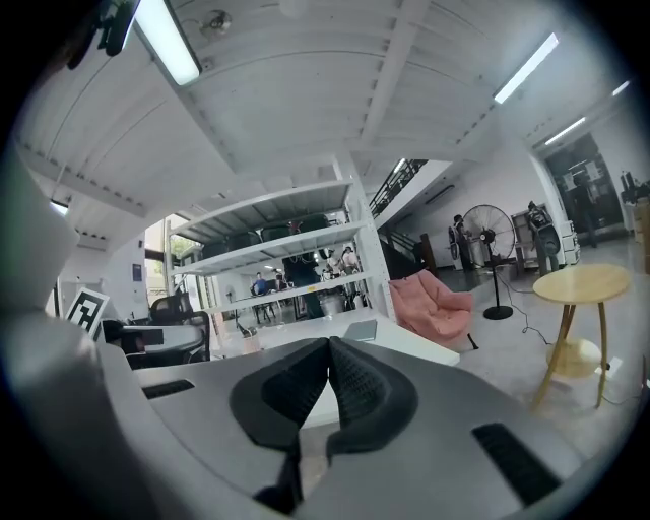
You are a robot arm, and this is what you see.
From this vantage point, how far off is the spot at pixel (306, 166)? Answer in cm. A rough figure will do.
204

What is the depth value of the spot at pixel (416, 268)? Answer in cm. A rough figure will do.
483

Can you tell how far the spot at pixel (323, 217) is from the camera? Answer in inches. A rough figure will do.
59

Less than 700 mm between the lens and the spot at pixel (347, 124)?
no

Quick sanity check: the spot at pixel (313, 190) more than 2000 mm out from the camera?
no

